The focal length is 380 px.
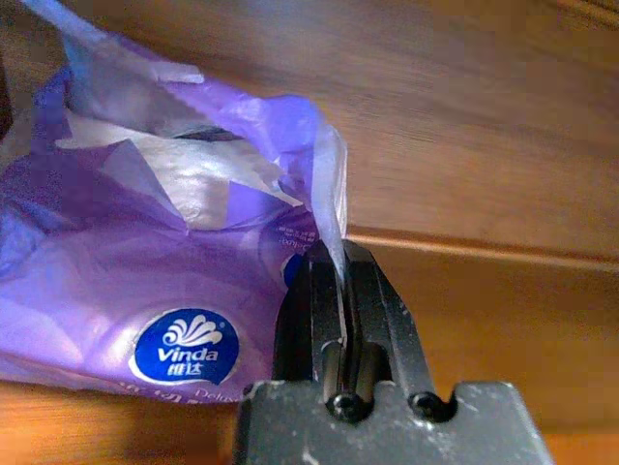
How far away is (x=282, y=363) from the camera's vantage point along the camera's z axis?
0.232 feet

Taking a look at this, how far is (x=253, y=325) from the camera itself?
0.109m

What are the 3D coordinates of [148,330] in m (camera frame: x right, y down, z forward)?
(-0.045, 0.027, 0.107)

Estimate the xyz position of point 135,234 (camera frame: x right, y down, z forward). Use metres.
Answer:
(-0.057, 0.001, 0.126)

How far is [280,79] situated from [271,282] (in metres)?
0.141

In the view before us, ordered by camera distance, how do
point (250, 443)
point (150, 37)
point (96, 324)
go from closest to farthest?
point (250, 443)
point (96, 324)
point (150, 37)

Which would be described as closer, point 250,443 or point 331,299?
point 250,443

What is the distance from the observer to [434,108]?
0.803 feet

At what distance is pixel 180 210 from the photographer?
5.20 inches

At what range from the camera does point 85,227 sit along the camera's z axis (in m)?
0.124

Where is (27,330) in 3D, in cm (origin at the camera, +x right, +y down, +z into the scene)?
(-7.4, 2.6, 10.0)

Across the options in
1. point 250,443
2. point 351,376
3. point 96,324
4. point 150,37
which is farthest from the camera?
point 150,37

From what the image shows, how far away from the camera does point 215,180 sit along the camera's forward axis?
0.440 ft

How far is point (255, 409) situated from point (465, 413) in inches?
1.33

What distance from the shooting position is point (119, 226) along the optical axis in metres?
0.126

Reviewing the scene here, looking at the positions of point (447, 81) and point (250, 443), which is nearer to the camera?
point (250, 443)

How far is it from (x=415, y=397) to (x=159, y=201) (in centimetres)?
10.3

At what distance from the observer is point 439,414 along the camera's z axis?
0.064 m

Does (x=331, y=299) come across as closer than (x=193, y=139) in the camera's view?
Yes

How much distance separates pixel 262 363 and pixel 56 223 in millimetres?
82

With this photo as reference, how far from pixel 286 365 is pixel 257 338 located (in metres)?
0.038

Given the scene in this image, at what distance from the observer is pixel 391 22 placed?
216mm
